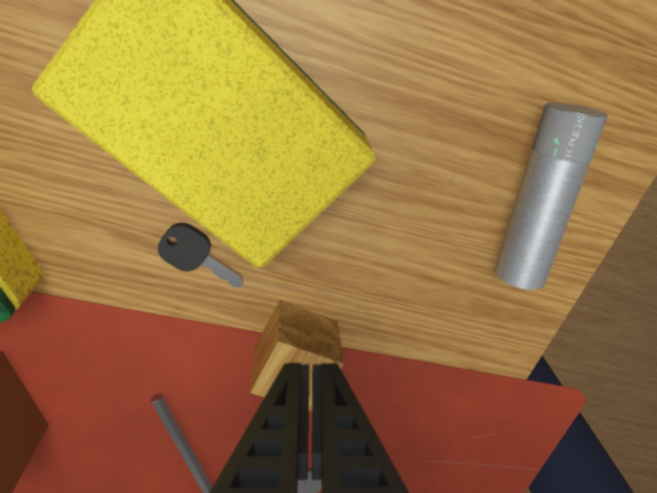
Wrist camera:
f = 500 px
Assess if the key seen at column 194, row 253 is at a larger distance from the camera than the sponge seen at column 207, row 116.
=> yes
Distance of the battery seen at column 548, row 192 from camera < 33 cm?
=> yes
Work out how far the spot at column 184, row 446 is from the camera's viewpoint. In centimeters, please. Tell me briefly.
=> It's 25.2 cm away.
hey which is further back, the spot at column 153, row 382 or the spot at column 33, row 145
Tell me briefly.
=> The spot at column 153, row 382 lies farther out.
